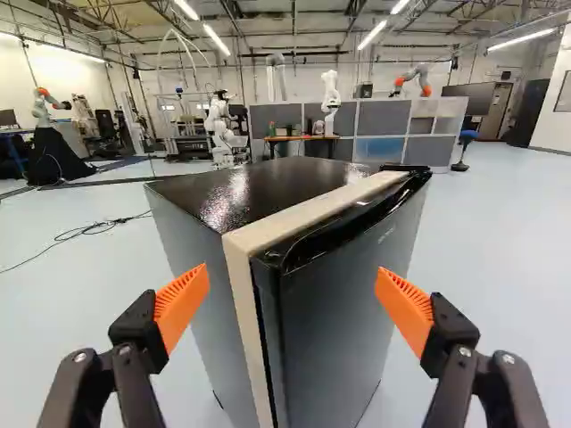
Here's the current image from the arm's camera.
farther item, point (288, 130) vs point (248, 73): point (248, 73)
point (240, 179) z distance from camera: 0.4 m
point (487, 328) depth value: 1.0 m
excess range of point (471, 285) relative to point (274, 385): 1.0 m
point (462, 51) distance from viewpoint: 7.2 m
point (487, 328) distance from point (248, 73): 9.1 m
line length point (240, 179) to point (462, 51): 10.8 m
